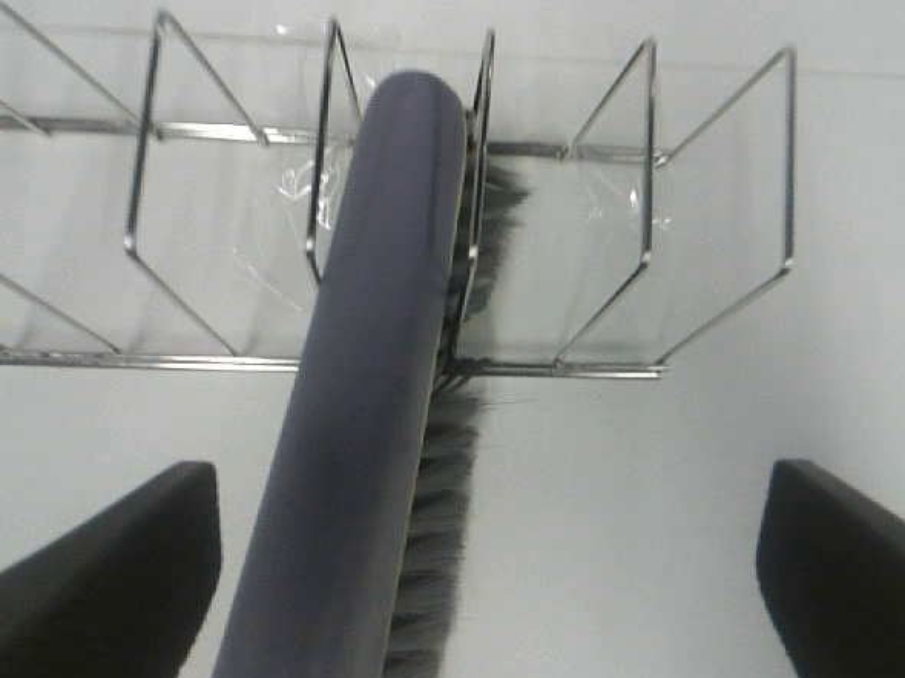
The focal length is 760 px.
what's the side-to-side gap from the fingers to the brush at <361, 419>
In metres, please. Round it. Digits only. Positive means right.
-0.03
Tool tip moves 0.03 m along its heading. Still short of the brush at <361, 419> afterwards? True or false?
True.
